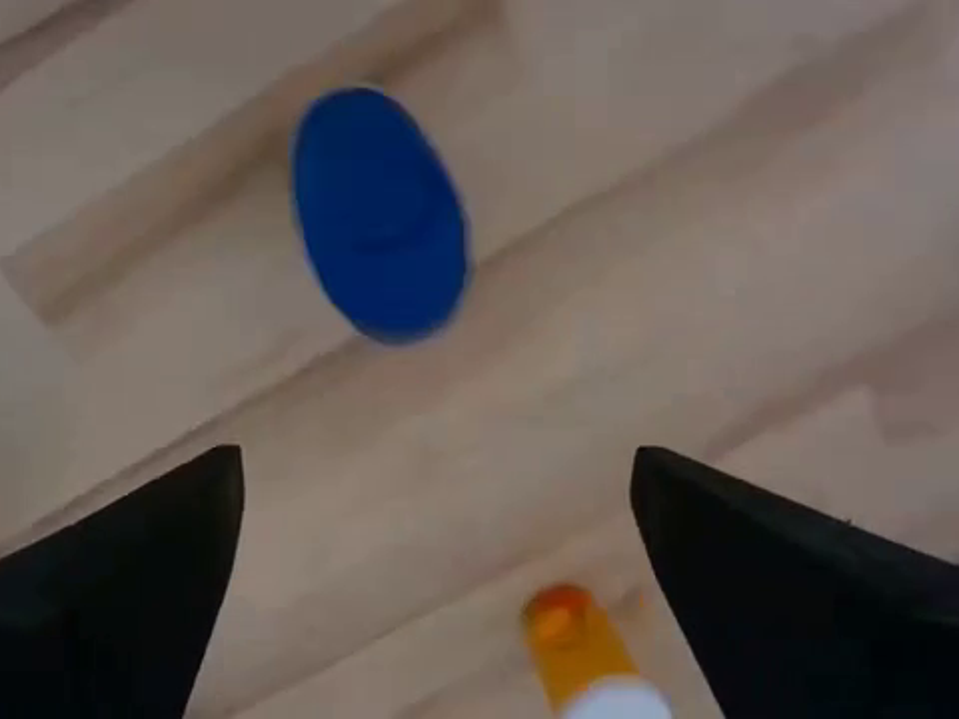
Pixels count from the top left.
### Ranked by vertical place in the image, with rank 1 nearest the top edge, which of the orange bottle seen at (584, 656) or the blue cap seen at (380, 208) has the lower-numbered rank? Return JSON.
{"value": "the blue cap"}

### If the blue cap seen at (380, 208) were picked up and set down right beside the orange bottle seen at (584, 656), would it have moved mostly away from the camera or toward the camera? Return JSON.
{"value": "away from the camera"}

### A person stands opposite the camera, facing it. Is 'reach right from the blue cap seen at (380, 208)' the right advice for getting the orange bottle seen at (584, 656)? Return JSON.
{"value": "no"}

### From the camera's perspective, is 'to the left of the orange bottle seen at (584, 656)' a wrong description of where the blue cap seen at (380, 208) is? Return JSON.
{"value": "no"}

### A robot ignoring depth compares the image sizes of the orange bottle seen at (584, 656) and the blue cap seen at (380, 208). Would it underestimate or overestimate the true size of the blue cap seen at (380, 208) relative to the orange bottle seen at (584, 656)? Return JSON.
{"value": "overestimate"}

